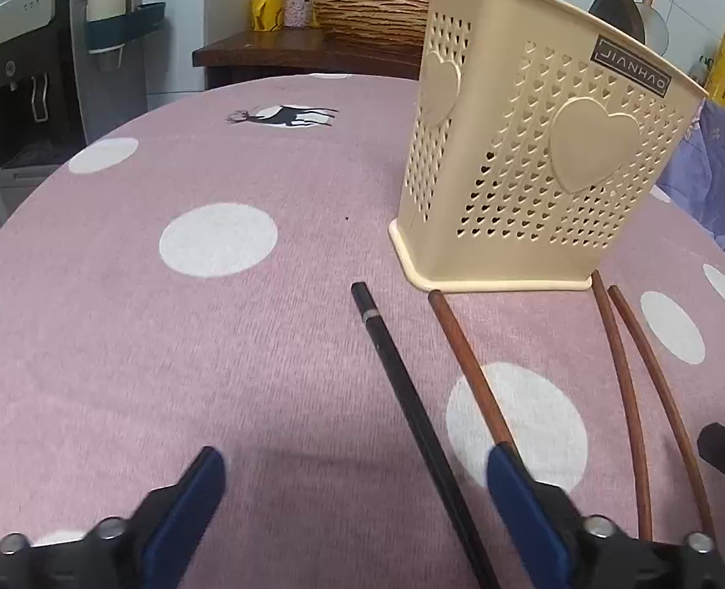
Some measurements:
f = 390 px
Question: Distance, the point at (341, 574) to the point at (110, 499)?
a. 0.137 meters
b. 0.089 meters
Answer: b.

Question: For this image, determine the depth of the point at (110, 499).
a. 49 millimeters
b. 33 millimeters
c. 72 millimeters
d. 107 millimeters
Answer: d.

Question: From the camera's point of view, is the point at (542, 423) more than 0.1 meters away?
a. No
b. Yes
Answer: b.

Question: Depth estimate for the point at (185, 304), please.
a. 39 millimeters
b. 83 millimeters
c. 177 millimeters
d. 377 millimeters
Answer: c.

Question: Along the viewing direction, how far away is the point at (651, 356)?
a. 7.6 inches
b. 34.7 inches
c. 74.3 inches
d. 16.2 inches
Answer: a.

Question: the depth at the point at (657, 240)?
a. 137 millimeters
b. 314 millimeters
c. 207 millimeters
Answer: b.

